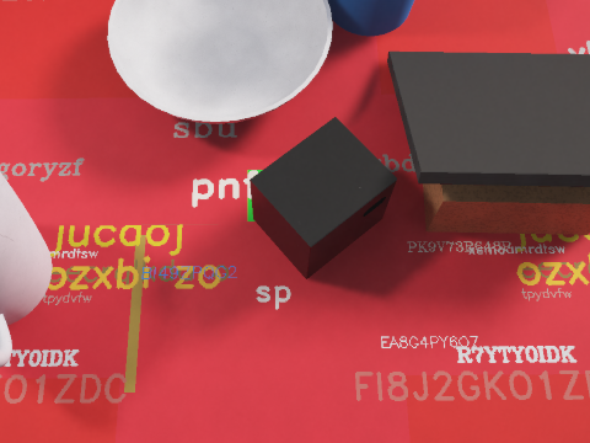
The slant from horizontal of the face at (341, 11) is 85 degrees.
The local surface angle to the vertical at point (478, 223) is 0 degrees.
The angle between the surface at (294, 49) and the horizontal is 41 degrees.
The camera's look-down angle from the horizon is 67 degrees.
